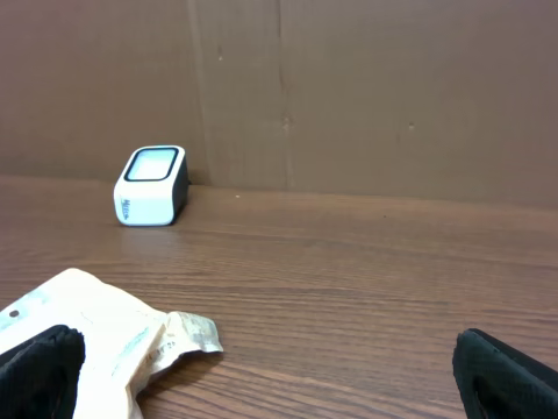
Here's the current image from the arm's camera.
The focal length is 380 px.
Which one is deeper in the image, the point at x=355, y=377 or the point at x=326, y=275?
The point at x=326, y=275.

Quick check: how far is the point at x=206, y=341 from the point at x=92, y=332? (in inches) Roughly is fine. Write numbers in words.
Four inches.

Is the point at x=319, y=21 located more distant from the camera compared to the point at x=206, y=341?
Yes.

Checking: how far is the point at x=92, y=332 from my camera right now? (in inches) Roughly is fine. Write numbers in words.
Thirteen inches.

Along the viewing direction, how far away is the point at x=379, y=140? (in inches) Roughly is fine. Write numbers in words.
Twenty-three inches.

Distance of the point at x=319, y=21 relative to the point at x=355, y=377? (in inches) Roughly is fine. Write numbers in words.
Eighteen inches.

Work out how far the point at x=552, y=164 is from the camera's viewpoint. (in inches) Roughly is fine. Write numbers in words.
Twenty-one inches.

